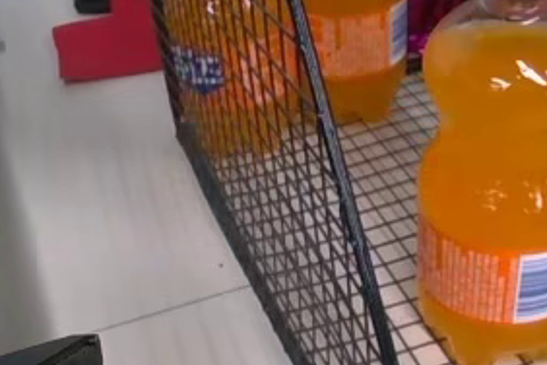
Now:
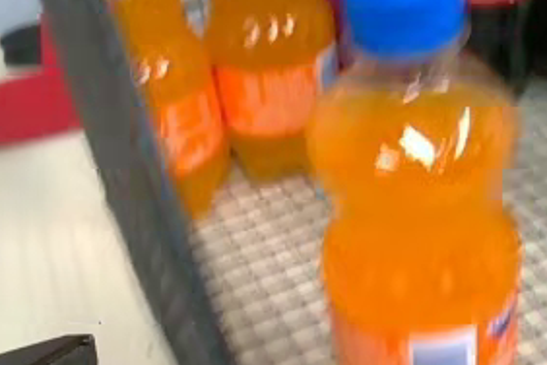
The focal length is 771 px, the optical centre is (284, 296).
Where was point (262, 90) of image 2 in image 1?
[338, 34]
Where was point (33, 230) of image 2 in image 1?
[108, 156]
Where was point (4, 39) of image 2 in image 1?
out of view
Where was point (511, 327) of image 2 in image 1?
out of view
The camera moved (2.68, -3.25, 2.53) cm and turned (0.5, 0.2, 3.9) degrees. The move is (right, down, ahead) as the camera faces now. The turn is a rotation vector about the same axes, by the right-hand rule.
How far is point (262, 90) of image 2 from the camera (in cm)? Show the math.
Same point in image 1: (338, 34)
Lens distortion: small
Without the rotation = (338, 34) rotated by (-0.5, -0.2, -3.9) degrees = (317, 39)
Shift in x = 317 - 262 = 55 px
Pixels from centre = 317 - 284 = 33 px
Depth = (focal length * move right - pixels from centre * move ahead) / shift = (771 * 2.68 - 33 * 2.53) / 55 = (2066.28 - 83.49) / 55 = 1982.79 / 55 = 36.1 cm
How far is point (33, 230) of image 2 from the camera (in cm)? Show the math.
Same point in image 1: (108, 156)
Lens distortion: small
Without the rotation = (108, 156) rotated by (-0.5, -0.2, -3.9) degrees = (97, 175)
Shift in x = 97 - 33 = 64 px
Pixels from centre = 97 - 284 = -187 px
Depth = (focal length * move right - pixels from centre * move ahead) / shift = (771 * 2.68 - (-187) * 2.53) / 64 = (2066.28 - (-473.11)) / 64 = 2539.39 / 64 = 39.7 cm
